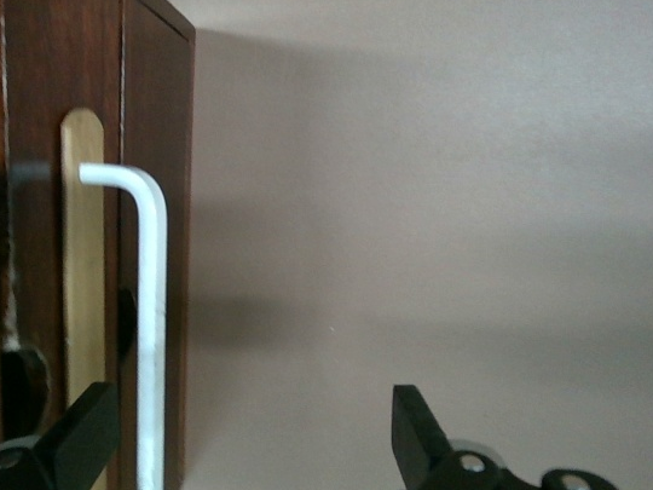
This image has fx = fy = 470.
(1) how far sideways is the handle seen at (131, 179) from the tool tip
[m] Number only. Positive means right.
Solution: -0.048
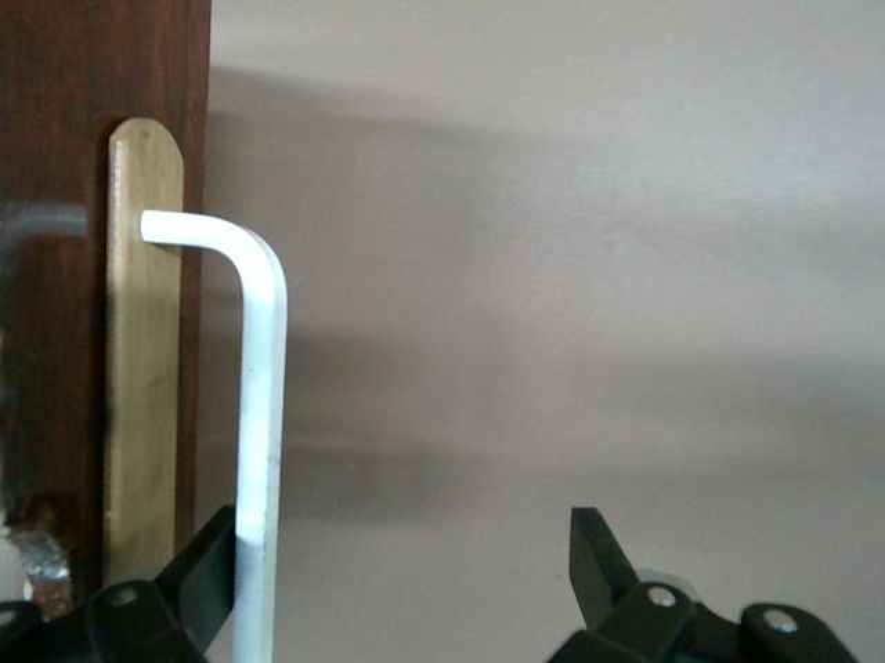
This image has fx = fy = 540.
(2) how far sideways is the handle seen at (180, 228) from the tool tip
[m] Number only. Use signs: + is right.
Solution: -0.054
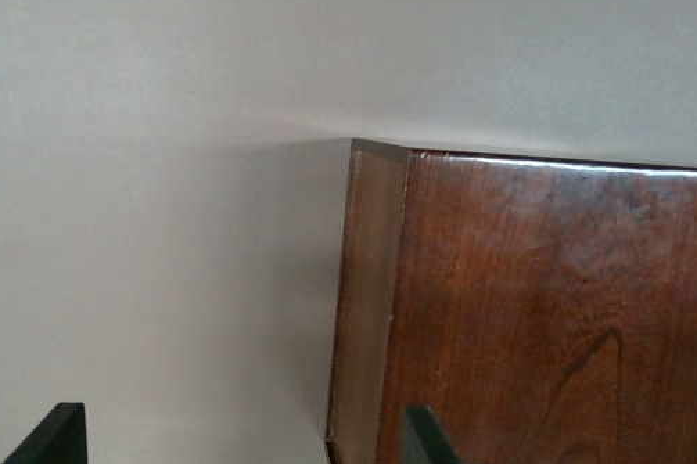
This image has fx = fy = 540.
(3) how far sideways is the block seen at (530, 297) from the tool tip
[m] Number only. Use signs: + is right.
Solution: +0.181
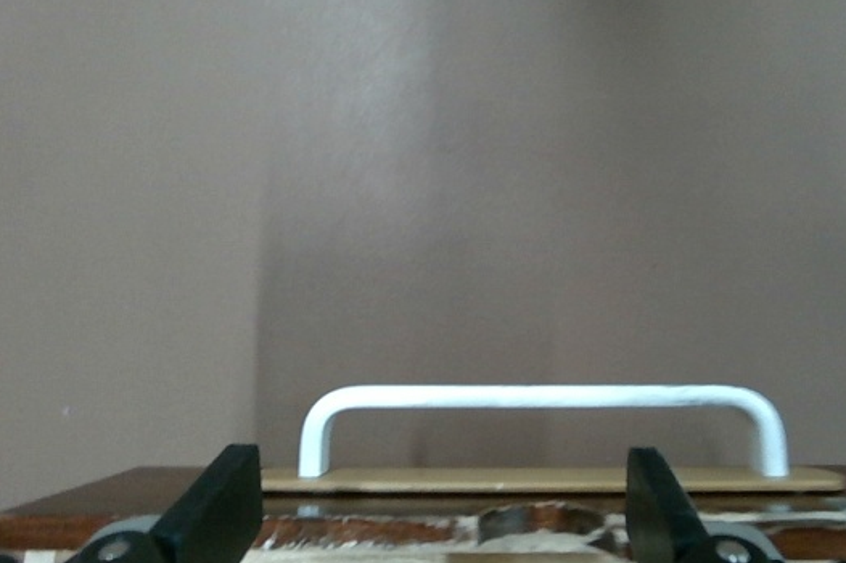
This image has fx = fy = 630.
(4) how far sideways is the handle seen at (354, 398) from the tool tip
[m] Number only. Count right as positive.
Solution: -0.034
